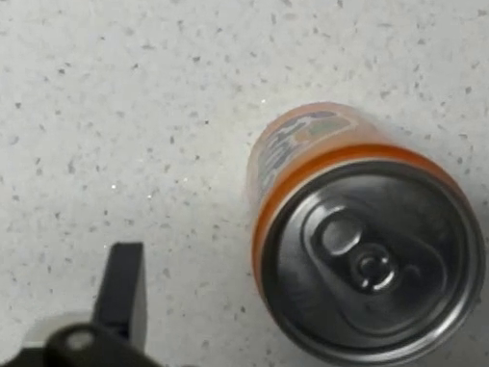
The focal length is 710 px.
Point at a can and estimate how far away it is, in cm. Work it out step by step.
Location: (365, 229)
Edge pixels: (289, 336), (414, 151)
Apparent size = sqrt((414 - 289)**2 + (336 - 151)**2) = 223 px
Actual size ~ 5.4 cm
Distance from the camera = focal length * actual size / apparent size = 710 * 5.4 / 223 = 17.2 cm
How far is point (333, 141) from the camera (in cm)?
18.0
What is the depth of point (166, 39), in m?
0.262
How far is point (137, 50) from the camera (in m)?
0.264
